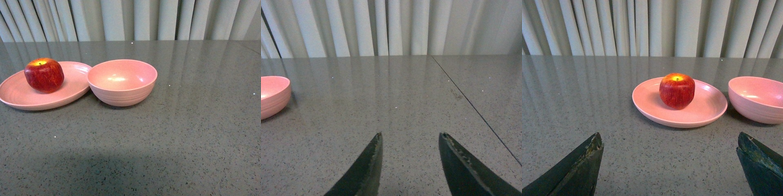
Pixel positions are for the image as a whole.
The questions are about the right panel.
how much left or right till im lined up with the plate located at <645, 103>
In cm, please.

left 2.4 centimeters

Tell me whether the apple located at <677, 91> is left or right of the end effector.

right

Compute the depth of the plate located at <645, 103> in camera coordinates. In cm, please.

roughly 34.9 centimeters

